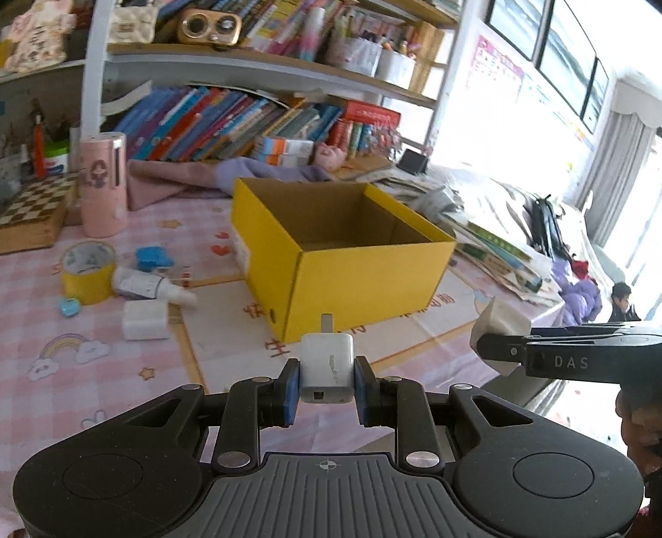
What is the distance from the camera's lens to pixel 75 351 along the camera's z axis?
0.250 meters

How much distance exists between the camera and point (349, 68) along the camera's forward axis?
68.6 cm

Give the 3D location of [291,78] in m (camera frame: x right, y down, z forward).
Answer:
(-0.120, -0.594, 0.874)

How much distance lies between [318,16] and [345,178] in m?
0.443

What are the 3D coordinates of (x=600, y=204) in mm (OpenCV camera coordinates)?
(2960, -764, 2573)

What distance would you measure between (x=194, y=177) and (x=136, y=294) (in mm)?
348

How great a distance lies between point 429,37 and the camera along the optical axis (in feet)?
2.560

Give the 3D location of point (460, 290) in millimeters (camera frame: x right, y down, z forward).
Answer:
(236, 37, 552)

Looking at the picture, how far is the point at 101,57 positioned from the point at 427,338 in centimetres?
76.9

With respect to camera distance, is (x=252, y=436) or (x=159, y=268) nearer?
(x=252, y=436)

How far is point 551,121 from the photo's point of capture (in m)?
1.704

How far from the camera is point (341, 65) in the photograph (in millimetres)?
683

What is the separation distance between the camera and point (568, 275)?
5.004ft

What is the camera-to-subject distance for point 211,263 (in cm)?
44.3

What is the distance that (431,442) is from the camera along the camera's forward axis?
0.208 ft

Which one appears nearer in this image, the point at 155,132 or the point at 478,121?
the point at 155,132

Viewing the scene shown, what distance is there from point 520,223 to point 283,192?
1.559 m

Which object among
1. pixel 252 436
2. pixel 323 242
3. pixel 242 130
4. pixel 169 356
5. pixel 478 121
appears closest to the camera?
pixel 252 436

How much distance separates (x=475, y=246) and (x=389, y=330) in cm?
38.3

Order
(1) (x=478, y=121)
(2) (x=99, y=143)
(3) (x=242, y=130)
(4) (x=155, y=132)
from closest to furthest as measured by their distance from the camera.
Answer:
1. (2) (x=99, y=143)
2. (4) (x=155, y=132)
3. (3) (x=242, y=130)
4. (1) (x=478, y=121)

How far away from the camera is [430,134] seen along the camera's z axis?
0.922m

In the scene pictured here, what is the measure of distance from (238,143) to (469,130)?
3.891ft

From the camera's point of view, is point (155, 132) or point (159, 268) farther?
point (155, 132)
